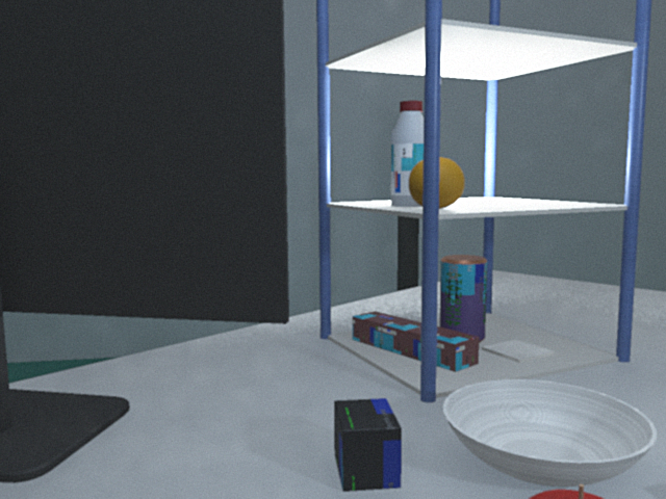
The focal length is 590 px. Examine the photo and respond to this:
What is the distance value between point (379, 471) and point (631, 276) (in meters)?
0.477

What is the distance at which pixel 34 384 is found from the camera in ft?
2.338

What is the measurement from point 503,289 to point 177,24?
37.49 inches

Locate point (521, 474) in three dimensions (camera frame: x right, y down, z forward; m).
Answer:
(0.145, 0.172, 0.450)

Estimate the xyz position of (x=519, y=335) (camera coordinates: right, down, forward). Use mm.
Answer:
(282, 130, 887)

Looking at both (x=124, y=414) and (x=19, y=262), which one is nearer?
(x=19, y=262)

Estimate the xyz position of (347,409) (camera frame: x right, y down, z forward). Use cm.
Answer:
(1.2, 13.6, 50.2)

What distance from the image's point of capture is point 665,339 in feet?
2.883

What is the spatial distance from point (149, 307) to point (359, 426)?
0.214 meters

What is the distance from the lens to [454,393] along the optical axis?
0.556 meters

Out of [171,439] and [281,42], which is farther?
[171,439]

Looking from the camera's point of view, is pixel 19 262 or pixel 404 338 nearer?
pixel 19 262

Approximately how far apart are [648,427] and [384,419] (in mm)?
218

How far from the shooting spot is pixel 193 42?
0.487 m

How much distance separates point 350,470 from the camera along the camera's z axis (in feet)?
1.525

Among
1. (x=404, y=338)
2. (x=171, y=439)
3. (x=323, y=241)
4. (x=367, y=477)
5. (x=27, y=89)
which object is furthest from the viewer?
(x=323, y=241)

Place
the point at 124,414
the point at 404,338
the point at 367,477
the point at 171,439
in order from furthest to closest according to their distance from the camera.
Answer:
the point at 404,338, the point at 124,414, the point at 171,439, the point at 367,477

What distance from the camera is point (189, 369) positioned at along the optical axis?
2.496 ft

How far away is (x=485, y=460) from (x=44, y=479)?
1.193 ft

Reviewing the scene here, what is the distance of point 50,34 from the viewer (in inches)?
20.09

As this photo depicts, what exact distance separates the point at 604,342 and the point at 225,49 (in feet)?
2.262

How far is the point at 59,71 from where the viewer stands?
0.513 m

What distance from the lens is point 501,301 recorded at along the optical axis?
1.137 metres
